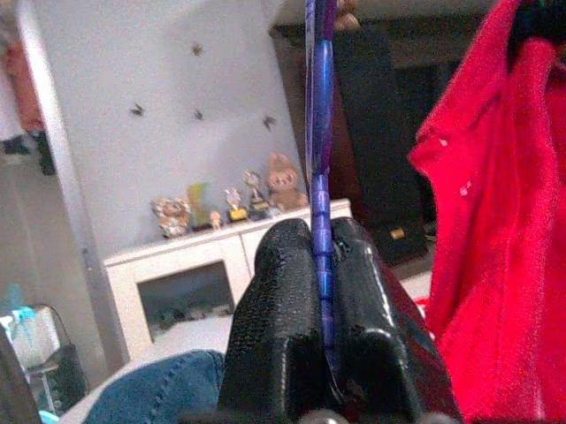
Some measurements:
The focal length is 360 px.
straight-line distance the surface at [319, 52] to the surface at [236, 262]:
961mm.
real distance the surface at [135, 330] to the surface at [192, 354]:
691mm.
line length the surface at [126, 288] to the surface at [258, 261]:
956mm.
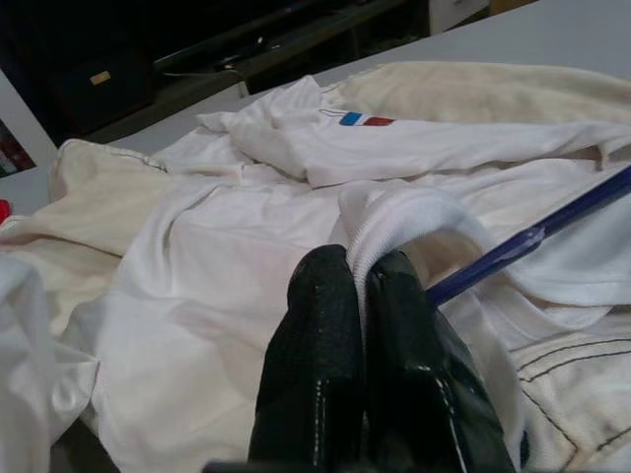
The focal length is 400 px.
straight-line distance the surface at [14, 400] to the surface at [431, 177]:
241mm.
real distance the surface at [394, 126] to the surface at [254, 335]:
236mm.
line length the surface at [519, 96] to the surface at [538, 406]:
286mm.
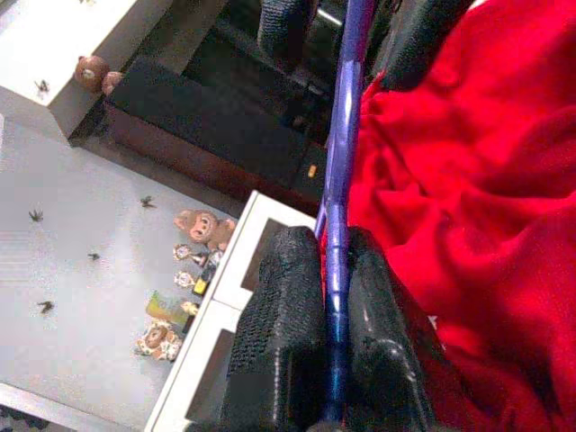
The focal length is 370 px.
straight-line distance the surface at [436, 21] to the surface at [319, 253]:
81mm.
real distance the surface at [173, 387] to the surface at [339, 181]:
993mm.
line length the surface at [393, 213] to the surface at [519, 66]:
86mm.
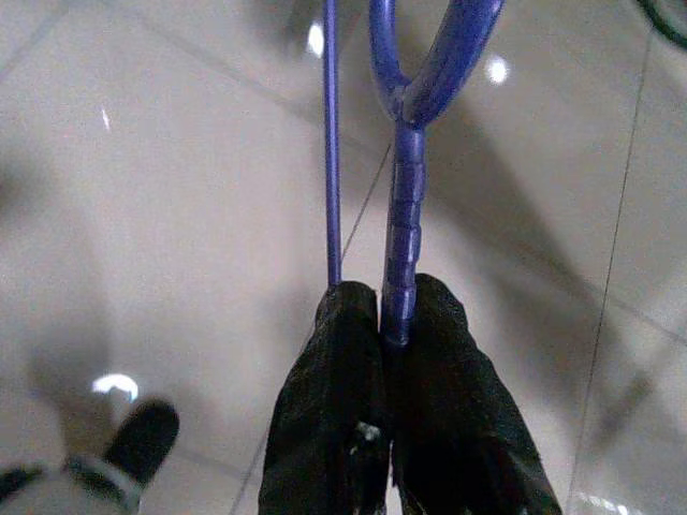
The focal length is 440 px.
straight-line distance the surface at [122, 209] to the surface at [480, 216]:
641mm.
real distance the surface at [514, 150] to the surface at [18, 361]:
934mm.
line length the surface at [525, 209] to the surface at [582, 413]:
418mm.
